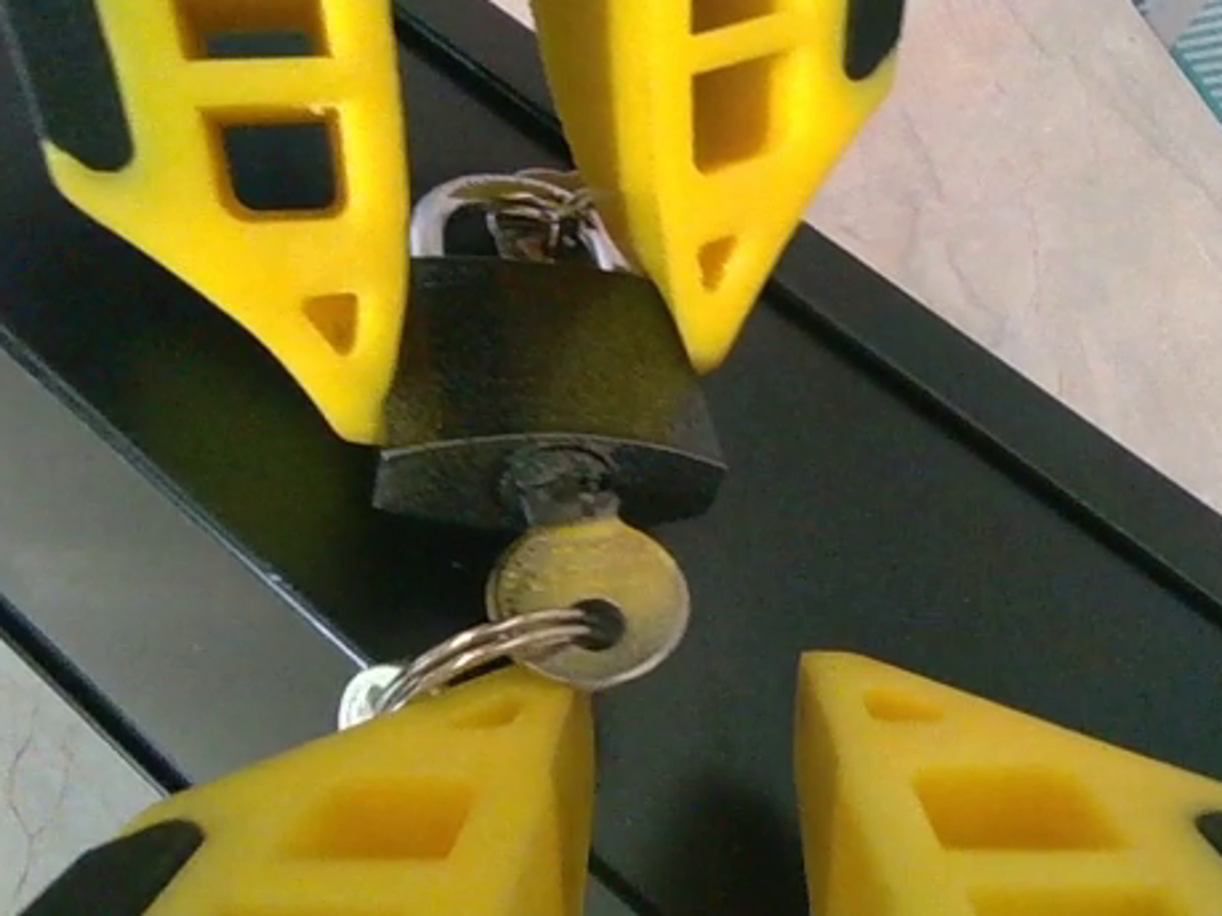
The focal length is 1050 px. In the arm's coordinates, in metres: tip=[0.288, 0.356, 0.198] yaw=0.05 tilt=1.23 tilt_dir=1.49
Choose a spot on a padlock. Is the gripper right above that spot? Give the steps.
Padlock: pixel (541, 390)
Where the gripper would land: (659, 748)
Gap right in the image ≈ -0.019 m
Gap up in the image ≈ 0.022 m
Image right, in the arm's axes = (cos(yaw), sin(yaw)) = (cos(0.05), sin(0.05)) = (0.999, 0.050)
Image up, in the arm's axes = (-sin(yaw), cos(yaw)) = (-0.050, 0.999)
Move = gap right * image right + gap up * image up = -0.019 * (0.999, 0.050) + 0.022 * (-0.050, 0.999) = (-0.020, 0.021) m
Goal = tip + move = (0.288, 0.356) + (-0.020, 0.021) = (0.268, 0.377) m
Distance to move = sqrt((-0.020)^2 + 0.021^2) = 0.029 m
Lined up (within 0.02 m)? 0.029 >= 0.02, so no
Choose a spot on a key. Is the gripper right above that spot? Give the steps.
Key: pixel (589, 600)
Where the gripper would land: (659, 748)
Gap right in the image ≈ -0.012 m
Gap up in the image ≈ 0.006 m
Image right, in the arm's axes = (cos(yaw), sin(yaw)) = (cos(0.05), sin(0.05)) = (0.999, 0.050)
Image up, in the arm's axes = (-sin(yaw), cos(yaw)) = (-0.050, 0.999)
Move = gap right * image right + gap up * image up = -0.012 * (0.999, 0.050) + 0.006 * (-0.050, 0.999) = (-0.012, 0.005) m
Goal = tip + move = (0.288, 0.356) + (-0.012, 0.005) = (0.276, 0.361) m
Distance to move = sqrt((-0.012)^2 + 0.005^2) = 0.013 m
Lined up (within 0.02 m)? 0.013 < 0.02, so yes
